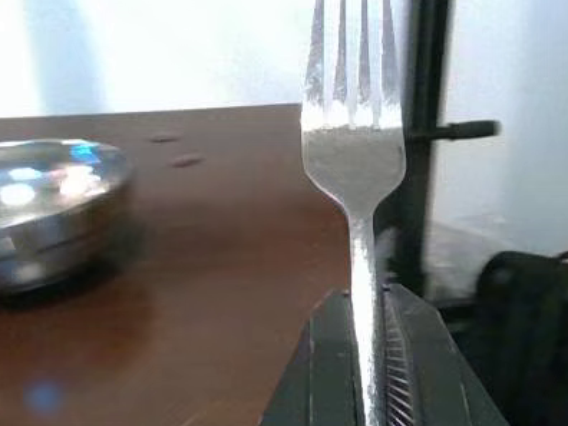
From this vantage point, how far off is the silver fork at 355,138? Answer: 126 mm
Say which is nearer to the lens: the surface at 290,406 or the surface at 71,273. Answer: the surface at 290,406
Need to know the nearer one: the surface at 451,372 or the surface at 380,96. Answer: the surface at 451,372
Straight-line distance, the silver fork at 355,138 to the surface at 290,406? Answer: 66 mm
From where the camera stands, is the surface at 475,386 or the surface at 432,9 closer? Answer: the surface at 475,386
